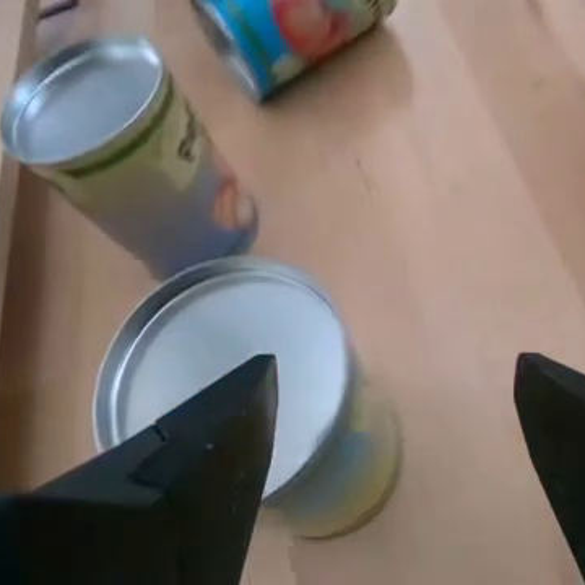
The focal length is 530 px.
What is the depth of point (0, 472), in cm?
24.3
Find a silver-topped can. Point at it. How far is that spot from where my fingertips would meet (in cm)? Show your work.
Where the fingertips would meet: at (407, 383), depth ~ 10.9 cm
Silver-topped can: at (103, 129), depth ~ 18.9 cm
Forward = object depth - fingertip depth = 18.9 - 10.9 = 8.0 cm
Right of the fingertips ~ -10.2 cm
Down from the fingertips ~ -7.8 cm
Distance = sqrt(forward**2 + right**2 + down**2) = sqrt(8.0**2 + (-10.2)**2 + (-7.8)**2) = 15.1 cm
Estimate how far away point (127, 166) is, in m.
0.195
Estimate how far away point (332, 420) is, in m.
0.120
